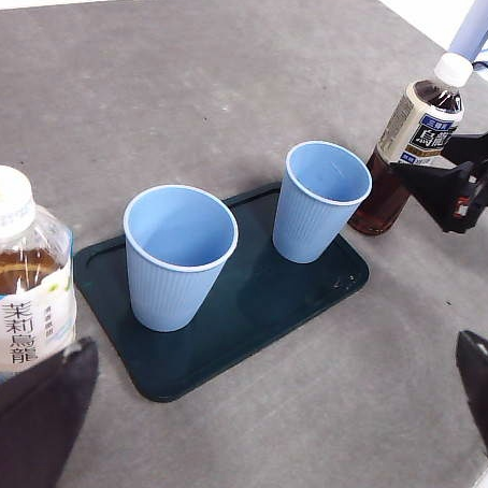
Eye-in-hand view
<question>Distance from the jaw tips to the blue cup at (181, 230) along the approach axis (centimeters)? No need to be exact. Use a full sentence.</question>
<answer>Along the tool axis, the blue cup at (181, 230) sits beyond the tool tip by 28 cm.</answer>
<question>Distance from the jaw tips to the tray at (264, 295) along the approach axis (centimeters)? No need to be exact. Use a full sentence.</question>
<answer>Along the tool axis, the tray at (264, 295) sits beyond the tool tip by 32 cm.</answer>
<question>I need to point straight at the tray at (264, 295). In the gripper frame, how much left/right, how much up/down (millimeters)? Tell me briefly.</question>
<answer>It's 15 mm to the left and 152 mm down.</answer>
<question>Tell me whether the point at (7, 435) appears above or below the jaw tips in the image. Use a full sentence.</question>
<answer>The point at (7, 435) appears below the jaw tips in the image.</answer>
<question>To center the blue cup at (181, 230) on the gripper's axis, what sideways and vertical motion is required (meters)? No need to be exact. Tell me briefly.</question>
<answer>Shift 0.08 m to the left and 0.07 m down.</answer>
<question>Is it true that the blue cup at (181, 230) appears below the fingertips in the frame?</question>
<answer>No.</answer>
